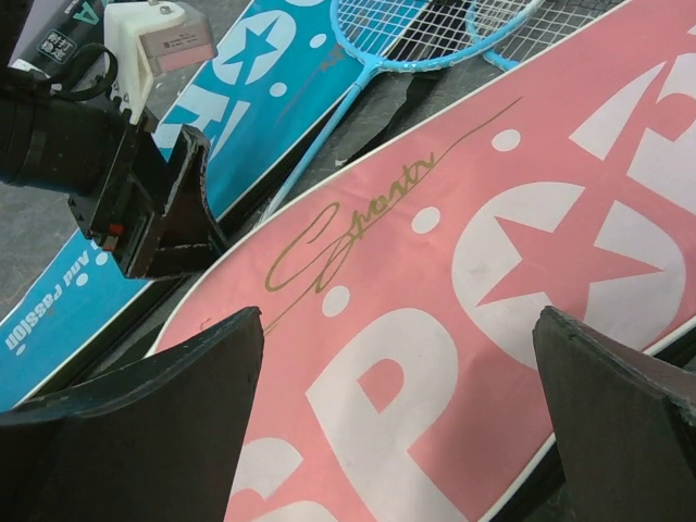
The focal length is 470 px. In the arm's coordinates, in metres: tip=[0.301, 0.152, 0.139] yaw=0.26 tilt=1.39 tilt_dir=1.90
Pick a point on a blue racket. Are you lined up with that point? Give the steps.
Blue racket: pixel (365, 27)
Where the gripper would land if lowered straight down: (452, 366)
Offset right in the picture ≈ -0.075 m
Offset up in the picture ≈ 0.319 m
Picture right, in the arm's axes = (cos(yaw), sin(yaw)) = (cos(0.26), sin(0.26)) = (0.966, 0.257)
Picture up, in the arm's axes = (-sin(yaw), cos(yaw)) = (-0.257, 0.966)
Move = offset right × picture right + offset up × picture up = -0.075 × (0.966, 0.257) + 0.319 × (-0.257, 0.966) = (-0.154, 0.289) m
New position = tip + move = (0.301, 0.152) + (-0.154, 0.289) = (0.147, 0.441) m
Length of the move = √((-0.154)² + 0.289²) = 0.327 m
Lined up (within 0.02 m)? 0.327 ≥ 0.02, so no
